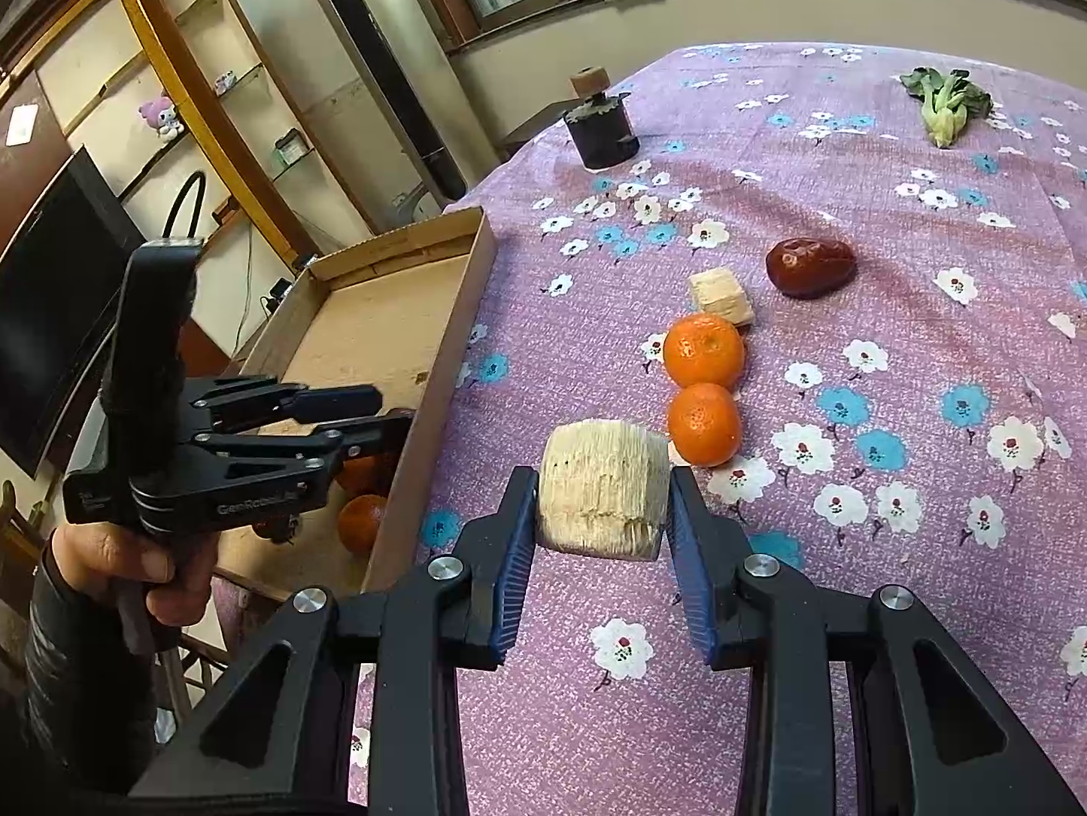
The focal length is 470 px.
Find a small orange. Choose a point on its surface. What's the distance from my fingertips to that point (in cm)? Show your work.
Where the fingertips would meet: at (602, 488), depth ≈ 12.9 cm
Small orange: at (701, 418), depth ≈ 17.1 cm
Ahead = object depth - fingertip depth = 17.1 - 12.9 = 4.2 cm
Right of the fingertips ≈ 3.7 cm
Down from the fingertips ≈ -1.5 cm
Total distance = √(ahead² + right² + down²) = √(4.2² + 3.7² + (-1.5)²) = 5.8 cm
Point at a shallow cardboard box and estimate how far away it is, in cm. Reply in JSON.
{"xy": [384, 312], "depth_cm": 35.0}
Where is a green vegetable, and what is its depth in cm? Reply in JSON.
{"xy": [952, 98], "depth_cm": 26.8}
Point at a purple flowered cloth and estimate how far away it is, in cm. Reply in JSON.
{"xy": [964, 427], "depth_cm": 14.7}
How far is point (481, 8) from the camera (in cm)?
163.8
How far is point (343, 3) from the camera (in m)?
1.201
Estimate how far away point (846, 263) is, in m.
0.209
